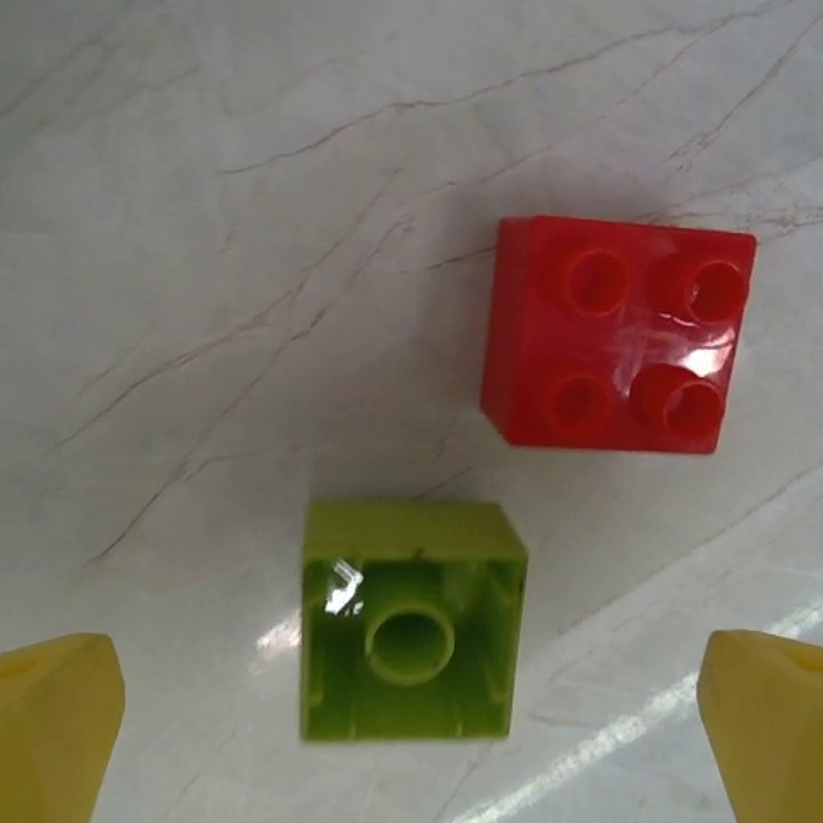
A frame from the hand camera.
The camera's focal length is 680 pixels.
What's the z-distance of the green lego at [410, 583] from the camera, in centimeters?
10.0 cm
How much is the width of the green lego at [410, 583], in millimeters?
31 mm
